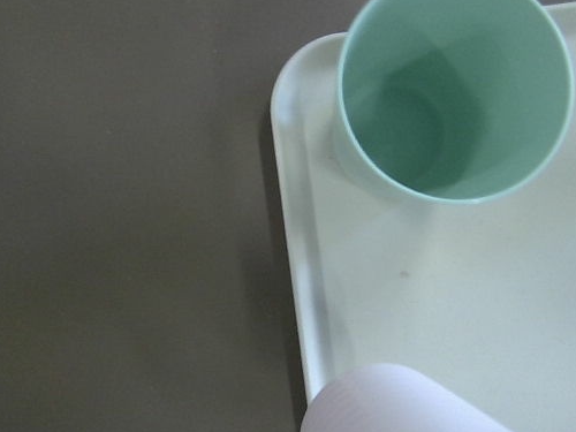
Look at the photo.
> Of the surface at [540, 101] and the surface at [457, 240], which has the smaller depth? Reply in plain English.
Of the two, the surface at [540, 101] and the surface at [457, 240], the one nearest the camera is the surface at [540, 101].
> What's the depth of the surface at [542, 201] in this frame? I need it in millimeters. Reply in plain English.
The camera is separated from the surface at [542, 201] by 254 millimetres.
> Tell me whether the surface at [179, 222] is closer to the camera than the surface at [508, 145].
no
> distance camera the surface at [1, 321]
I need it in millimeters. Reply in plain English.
In this image, the depth of the surface at [1, 321] is roughly 241 millimetres.
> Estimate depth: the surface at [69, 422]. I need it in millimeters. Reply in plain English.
From the viewpoint of this photo, the surface at [69, 422] is 240 millimetres away.
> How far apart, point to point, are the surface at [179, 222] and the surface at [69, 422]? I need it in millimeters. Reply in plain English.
From the surface at [179, 222] to the surface at [69, 422] it is 104 millimetres.
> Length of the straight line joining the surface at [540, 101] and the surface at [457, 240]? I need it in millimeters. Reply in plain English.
The direct distance between the surface at [540, 101] and the surface at [457, 240] works out to 84 millimetres.
